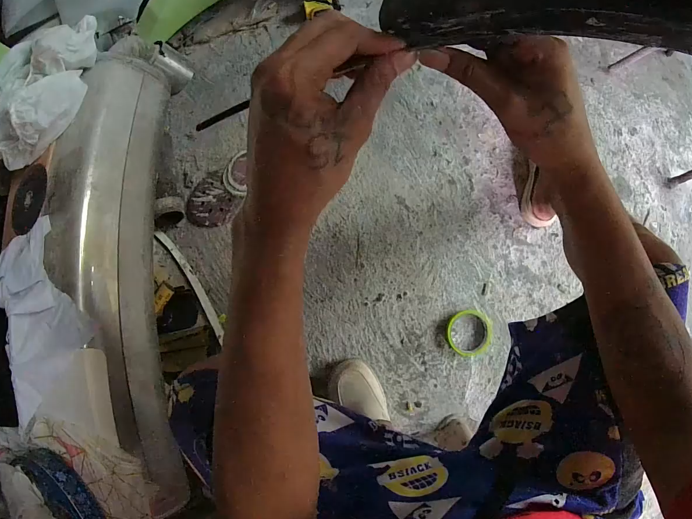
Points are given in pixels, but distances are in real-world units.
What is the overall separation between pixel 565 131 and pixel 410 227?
523 mm

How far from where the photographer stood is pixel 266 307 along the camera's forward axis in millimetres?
211

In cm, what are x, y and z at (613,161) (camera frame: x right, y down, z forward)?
(69.1, -27.3, 72.5)

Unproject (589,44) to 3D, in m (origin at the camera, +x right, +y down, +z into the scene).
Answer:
(0.704, -0.683, 0.759)

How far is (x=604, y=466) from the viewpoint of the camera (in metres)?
0.269

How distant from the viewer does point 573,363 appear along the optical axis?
0.297 metres

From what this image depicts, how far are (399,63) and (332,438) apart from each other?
318mm

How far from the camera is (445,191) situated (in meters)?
0.712

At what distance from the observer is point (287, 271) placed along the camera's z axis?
210 millimetres

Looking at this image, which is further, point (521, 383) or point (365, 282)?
point (365, 282)

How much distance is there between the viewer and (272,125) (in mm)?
176

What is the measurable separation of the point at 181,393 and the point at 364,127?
0.264 meters

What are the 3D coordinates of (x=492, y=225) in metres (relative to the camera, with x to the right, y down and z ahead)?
(0.304, -0.074, 0.702)

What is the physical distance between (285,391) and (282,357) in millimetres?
22

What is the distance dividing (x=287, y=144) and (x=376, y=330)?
0.555 m

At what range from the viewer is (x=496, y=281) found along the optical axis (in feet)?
2.252

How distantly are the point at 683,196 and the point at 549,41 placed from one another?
1.060m

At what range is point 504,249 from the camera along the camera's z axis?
2.282 feet

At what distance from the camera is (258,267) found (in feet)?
0.686

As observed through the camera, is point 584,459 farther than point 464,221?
No
